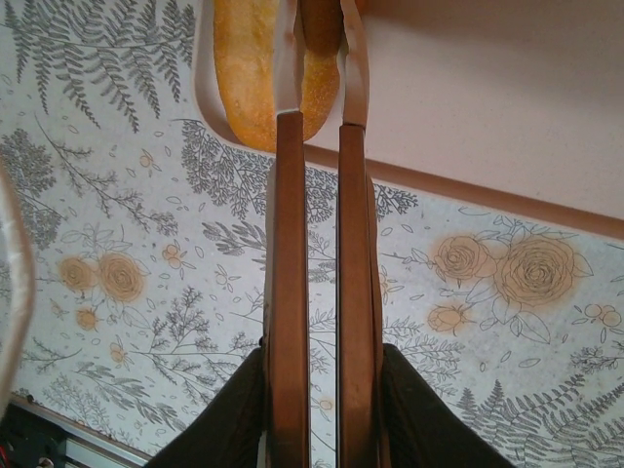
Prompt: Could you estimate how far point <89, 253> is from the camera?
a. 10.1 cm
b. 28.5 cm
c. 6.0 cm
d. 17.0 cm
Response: b. 28.5 cm

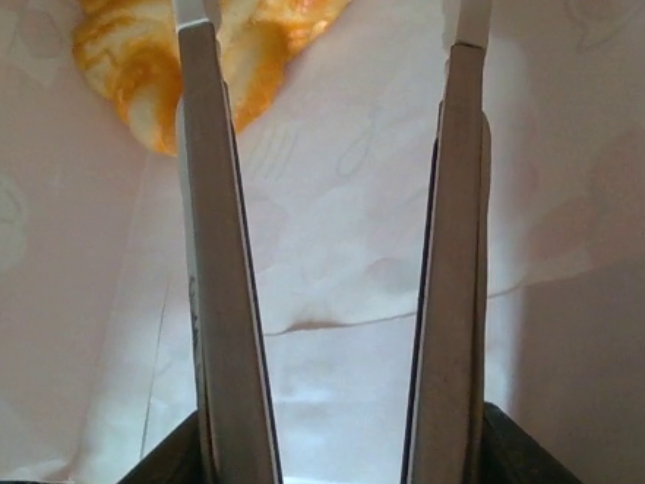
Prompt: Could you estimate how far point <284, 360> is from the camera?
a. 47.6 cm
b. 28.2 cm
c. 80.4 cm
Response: b. 28.2 cm

